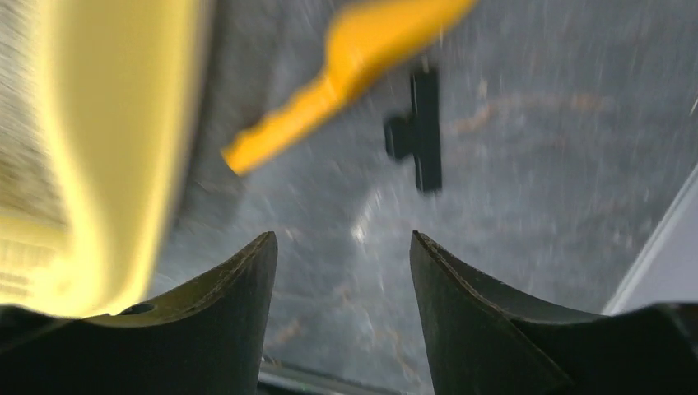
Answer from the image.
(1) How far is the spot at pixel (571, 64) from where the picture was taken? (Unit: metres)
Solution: 0.266 m
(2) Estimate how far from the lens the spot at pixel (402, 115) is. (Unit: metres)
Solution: 0.288 m
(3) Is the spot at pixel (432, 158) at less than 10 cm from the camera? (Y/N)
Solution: N
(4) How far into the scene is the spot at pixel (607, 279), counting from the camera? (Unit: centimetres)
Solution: 32.2 cm
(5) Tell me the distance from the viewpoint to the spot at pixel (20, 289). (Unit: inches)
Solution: 10.3 in
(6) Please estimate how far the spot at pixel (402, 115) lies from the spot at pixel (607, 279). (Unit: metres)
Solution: 0.241 m
